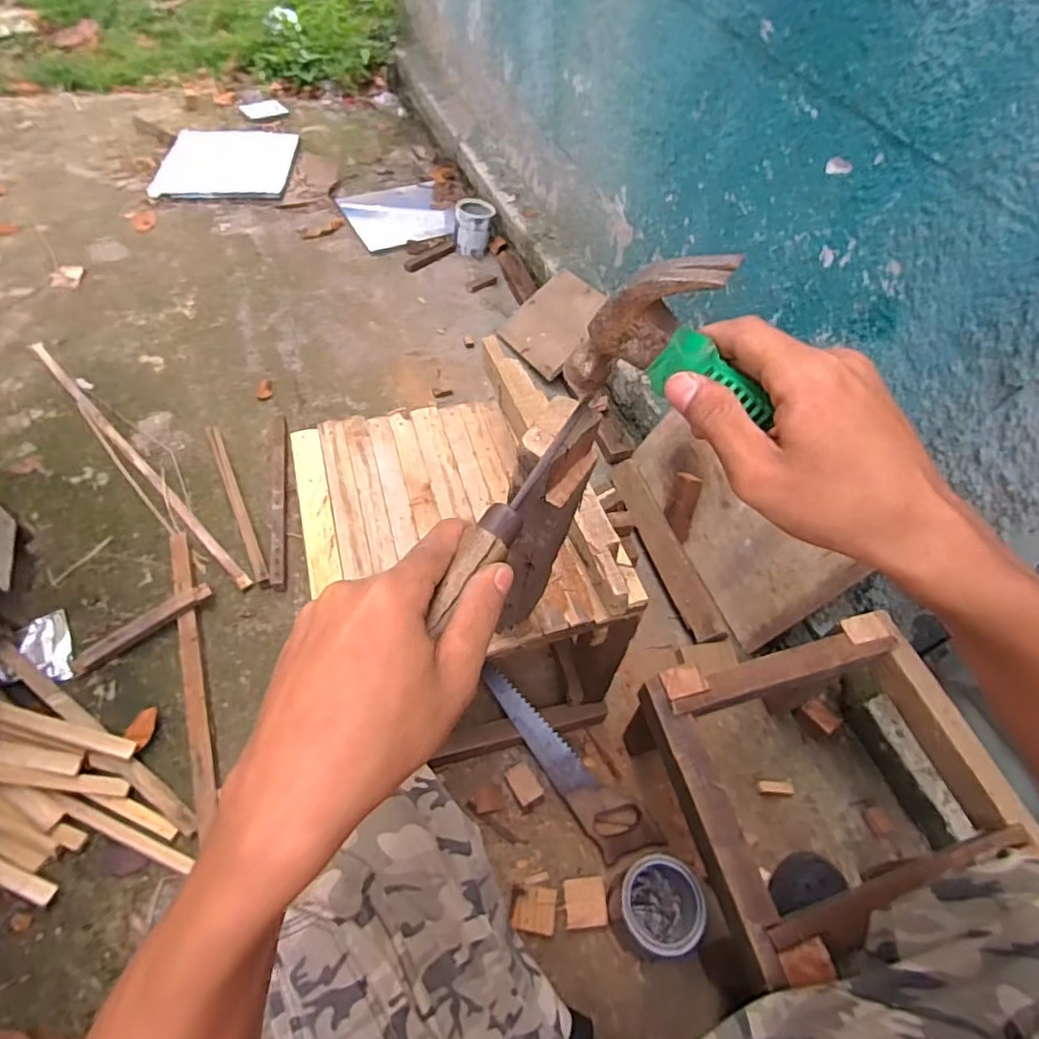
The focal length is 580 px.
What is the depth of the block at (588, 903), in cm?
84.9
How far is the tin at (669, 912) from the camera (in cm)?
80.2
